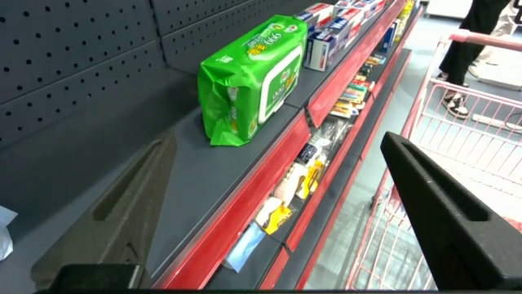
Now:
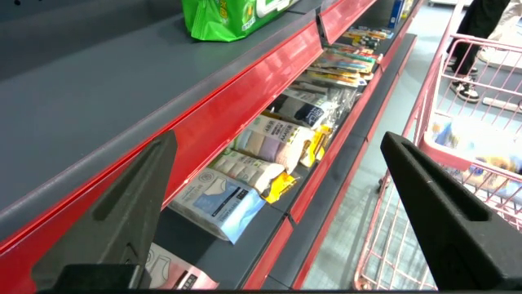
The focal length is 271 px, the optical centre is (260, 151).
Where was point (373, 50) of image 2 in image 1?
[366, 76]
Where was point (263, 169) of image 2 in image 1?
[263, 204]
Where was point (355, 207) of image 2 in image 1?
[349, 222]
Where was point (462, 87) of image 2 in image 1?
[453, 104]
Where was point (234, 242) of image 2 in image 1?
[238, 270]
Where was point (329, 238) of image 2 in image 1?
[324, 252]
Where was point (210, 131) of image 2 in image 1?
[227, 232]
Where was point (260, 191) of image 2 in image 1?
[260, 224]
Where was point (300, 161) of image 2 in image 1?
[296, 193]
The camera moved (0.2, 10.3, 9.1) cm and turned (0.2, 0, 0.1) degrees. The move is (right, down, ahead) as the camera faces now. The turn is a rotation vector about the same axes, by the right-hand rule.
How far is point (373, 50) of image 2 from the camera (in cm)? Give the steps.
In image 1: (366, 76)
Lens distortion: small
Corrected for the turn = (366, 76) rotated by (-0.2, 0, -0.1) degrees = (366, 77)
Disparity in y = 77 - 50 = 27 px
Pixels from centre = 77 - 151 = -74 px
Depth = (focal length * move down - pixels from centre * move ahead) / disparity = (271 * 10.3 - (-74) * 9.1) / 27 = (2791.3 - (-673.4)) / 27 = 3464.7 / 27 = 128.3 cm
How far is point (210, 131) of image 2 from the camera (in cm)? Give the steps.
In image 1: (227, 232)
Lens distortion: small
Corrected for the turn = (227, 232) rotated by (-0.2, 0, -0.1) degrees = (227, 233)
Disparity in y = 233 - 131 = 102 px
Pixels from centre = 233 - 151 = 82 px
Depth = (focal length * move down - pixels from centre * move ahead) / disparity = (271 * 10.3 - 82 * 9.1) / 102 = (2791.3 - 746.2) / 102 = 2045.1 / 102 = 20.1 cm
